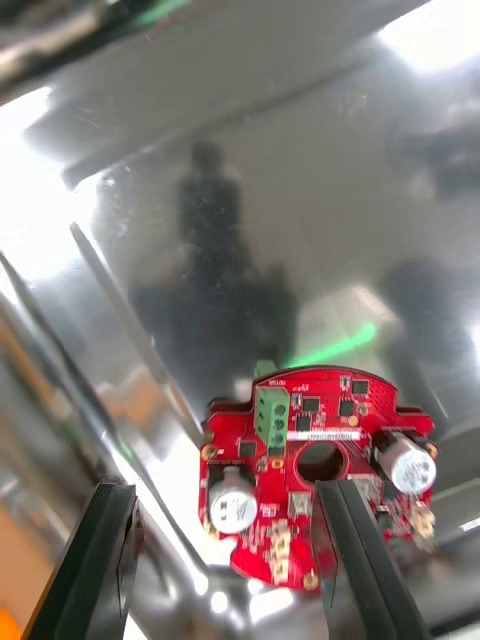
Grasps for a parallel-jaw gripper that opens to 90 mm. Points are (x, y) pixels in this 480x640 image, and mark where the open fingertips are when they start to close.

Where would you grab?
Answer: [[383, 405], [421, 495]]

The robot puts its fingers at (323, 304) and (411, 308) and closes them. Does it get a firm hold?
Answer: No

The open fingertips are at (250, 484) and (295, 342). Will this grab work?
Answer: No

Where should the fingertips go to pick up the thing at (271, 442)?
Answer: [[228, 414], [315, 415]]

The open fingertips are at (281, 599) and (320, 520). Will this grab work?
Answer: No

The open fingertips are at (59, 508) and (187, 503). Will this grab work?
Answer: No

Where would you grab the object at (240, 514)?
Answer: [[177, 488], [283, 494]]

